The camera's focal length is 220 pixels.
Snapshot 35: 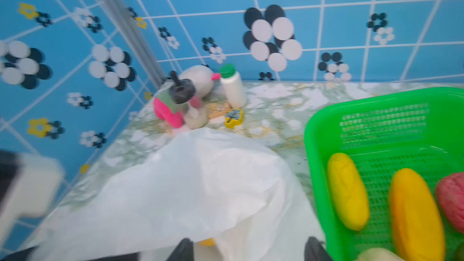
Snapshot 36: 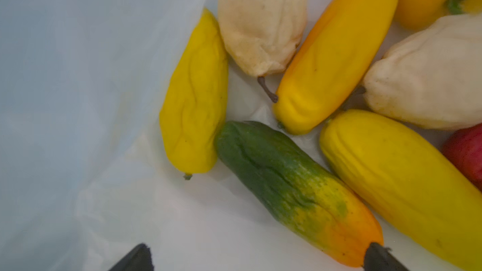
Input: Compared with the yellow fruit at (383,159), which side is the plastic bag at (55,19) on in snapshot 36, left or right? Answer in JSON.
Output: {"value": "left"}
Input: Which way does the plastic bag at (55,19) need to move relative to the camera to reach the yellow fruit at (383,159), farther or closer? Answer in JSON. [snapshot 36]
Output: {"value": "closer"}
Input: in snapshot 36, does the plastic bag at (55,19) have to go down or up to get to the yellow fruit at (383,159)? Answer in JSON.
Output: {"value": "down"}
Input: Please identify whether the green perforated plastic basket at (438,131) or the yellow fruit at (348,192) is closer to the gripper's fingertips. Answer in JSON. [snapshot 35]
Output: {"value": "yellow fruit"}
